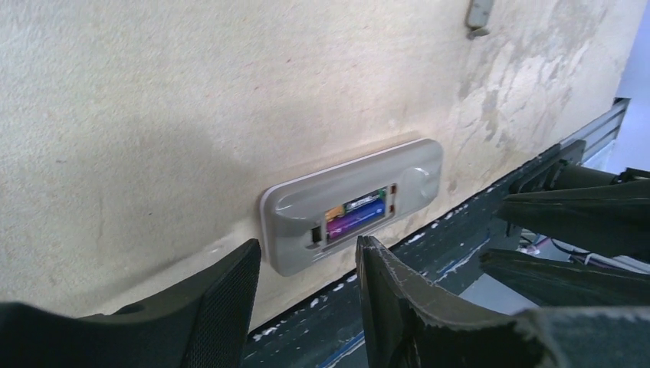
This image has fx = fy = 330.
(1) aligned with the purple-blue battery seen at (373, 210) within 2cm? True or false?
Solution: False
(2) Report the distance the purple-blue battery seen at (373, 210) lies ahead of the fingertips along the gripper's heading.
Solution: About 3.6cm
